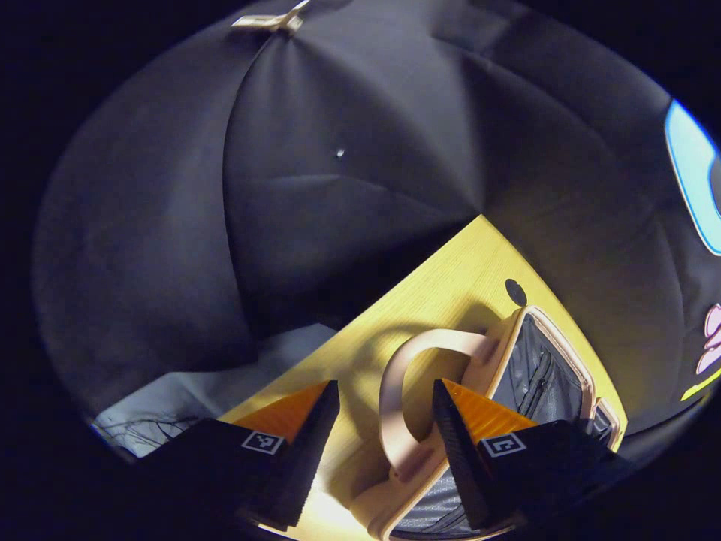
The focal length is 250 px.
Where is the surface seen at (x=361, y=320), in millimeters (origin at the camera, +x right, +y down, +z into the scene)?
(0, 51, 211)

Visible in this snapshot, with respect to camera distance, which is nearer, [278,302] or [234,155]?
[234,155]

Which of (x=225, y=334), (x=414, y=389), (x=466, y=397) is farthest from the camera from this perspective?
(x=225, y=334)

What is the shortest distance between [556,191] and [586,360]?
1.345ft

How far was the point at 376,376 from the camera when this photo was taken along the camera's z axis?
0.183m

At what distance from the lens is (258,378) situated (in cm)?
64.6

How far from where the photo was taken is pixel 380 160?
1.114ft

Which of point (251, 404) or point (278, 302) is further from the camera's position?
point (278, 302)

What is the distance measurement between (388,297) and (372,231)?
0.807 feet

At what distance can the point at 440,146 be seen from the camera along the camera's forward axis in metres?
0.316

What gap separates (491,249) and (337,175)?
29.0 centimetres

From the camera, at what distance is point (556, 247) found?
0.325m

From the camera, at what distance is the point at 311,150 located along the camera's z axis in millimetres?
294

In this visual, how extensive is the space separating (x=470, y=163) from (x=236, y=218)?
385 mm

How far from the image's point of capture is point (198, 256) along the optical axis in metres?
0.308

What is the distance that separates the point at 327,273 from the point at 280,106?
37.7 cm

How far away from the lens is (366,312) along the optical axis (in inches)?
8.56

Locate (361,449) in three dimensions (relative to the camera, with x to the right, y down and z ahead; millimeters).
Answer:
(-5, 155, 136)

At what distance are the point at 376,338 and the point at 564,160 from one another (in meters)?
0.366

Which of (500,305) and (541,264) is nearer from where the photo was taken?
(500,305)

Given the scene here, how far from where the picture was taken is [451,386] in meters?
0.117

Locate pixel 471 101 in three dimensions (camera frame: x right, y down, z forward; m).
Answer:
(0.152, -0.288, 0.243)

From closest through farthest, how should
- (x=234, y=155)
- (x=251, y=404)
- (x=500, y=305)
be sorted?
(x=251, y=404)
(x=234, y=155)
(x=500, y=305)
